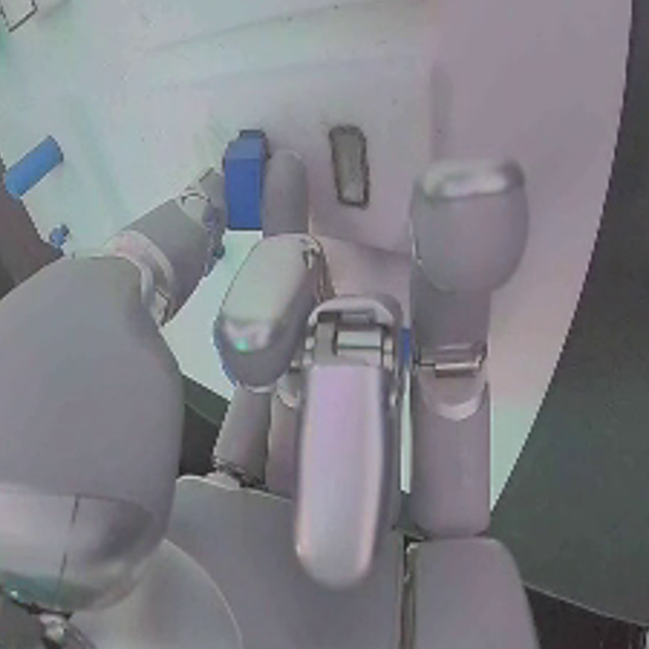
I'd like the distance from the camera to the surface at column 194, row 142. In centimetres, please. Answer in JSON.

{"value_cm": 14.7}

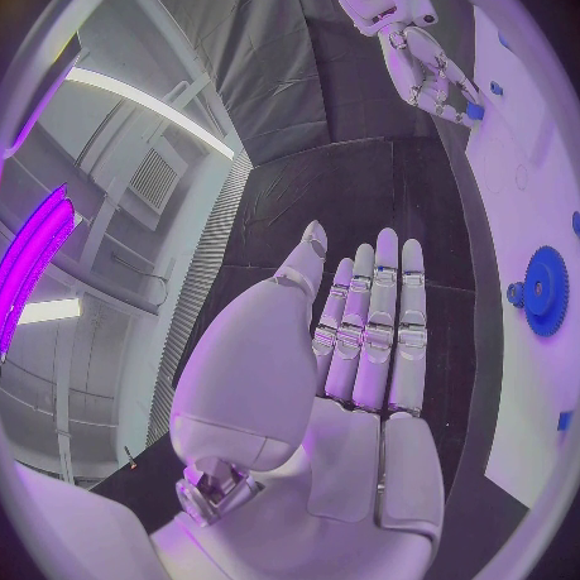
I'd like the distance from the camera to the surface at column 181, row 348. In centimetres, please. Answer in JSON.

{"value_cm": 113.3}

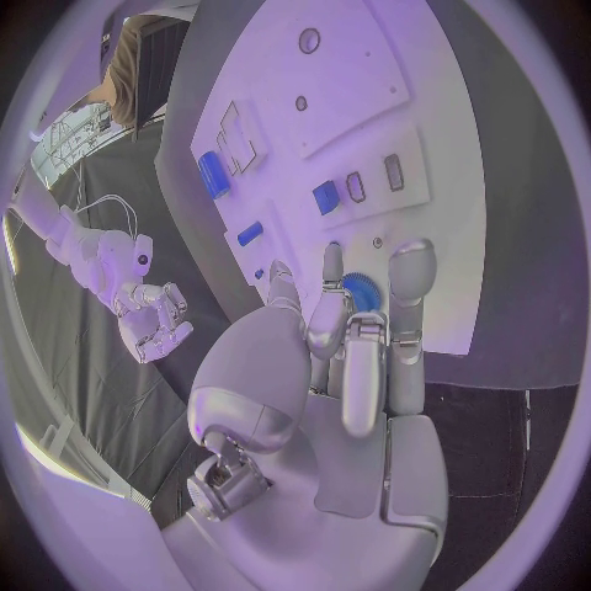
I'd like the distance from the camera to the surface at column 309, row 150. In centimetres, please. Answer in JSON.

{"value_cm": 14.4}

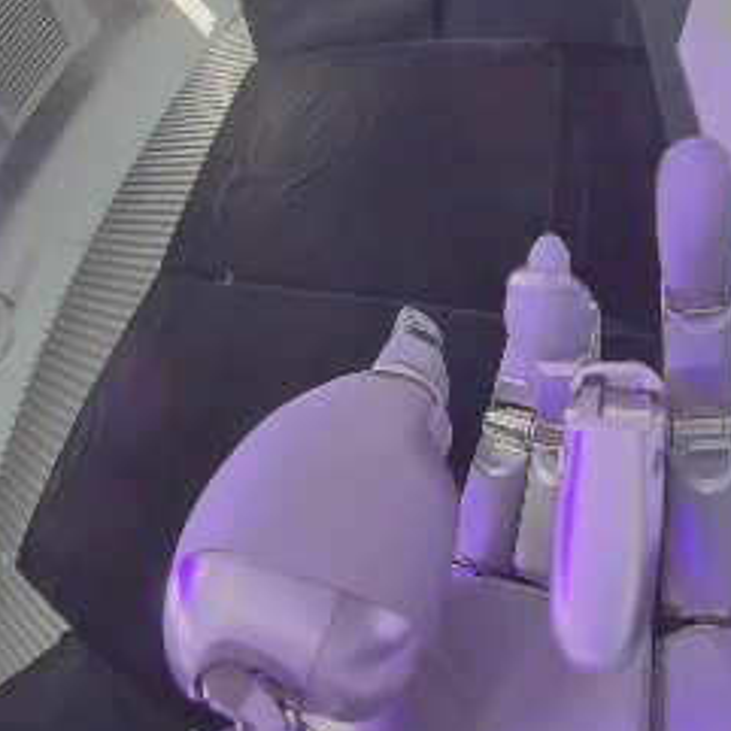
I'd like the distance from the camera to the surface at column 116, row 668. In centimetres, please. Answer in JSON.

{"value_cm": 71.7}

